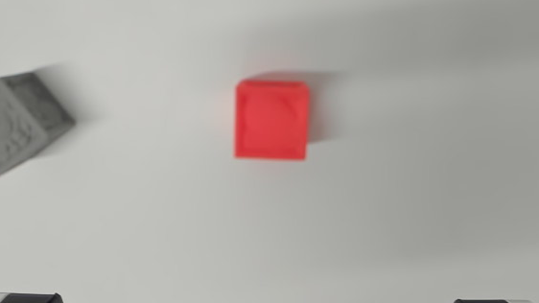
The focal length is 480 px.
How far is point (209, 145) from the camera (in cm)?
41.6
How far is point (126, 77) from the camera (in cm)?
40.1
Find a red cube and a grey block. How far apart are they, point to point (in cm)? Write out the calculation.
Red cube: at (271, 107), depth ≈ 35.4 cm
Grey block: at (15, 117), depth ≈ 36.0 cm
Offset in the image plane ≈ 18.9 cm
Depth offset = 36.0 − 35.4 = 0.6 cm
Total distance = √(offset in the image plane² + depth offset²) = √(18.9² + 0.6²) = 18.9 cm
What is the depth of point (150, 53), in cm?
39.5
